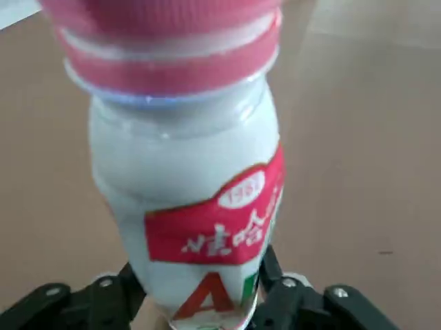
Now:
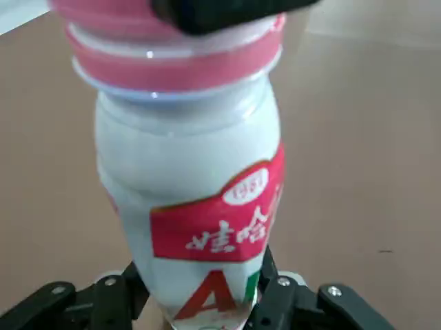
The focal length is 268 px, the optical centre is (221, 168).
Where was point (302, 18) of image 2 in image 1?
[305, 16]
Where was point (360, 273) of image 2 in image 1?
[361, 277]
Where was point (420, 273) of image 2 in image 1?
[421, 278]
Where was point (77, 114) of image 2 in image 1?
[76, 112]
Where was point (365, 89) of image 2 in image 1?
[367, 90]
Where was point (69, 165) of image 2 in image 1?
[67, 163]
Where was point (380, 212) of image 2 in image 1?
[381, 215]
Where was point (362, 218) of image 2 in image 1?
[362, 221]
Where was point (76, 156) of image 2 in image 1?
[74, 154]
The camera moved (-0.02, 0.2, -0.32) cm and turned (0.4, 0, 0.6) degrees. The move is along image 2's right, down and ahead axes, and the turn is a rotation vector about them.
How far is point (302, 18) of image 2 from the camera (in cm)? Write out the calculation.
In image 1: (305, 16)
Lens distortion: small
Without the rotation = (305, 16) rotated by (-0.4, 0, -0.6) degrees = (303, 18)
Disparity in x = 303 − 302 = 1 px, too small to triangulate
Depth by eye ≈ 48.8 cm
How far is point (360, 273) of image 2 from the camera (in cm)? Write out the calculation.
In image 1: (361, 277)
Lens distortion: small
Without the rotation = (361, 277) rotated by (-0.4, 0, -0.6) degrees = (363, 278)
Disparity in y = 278 − 273 = 5 px, too small to triangulate
Depth by eye ≈ 19.7 cm
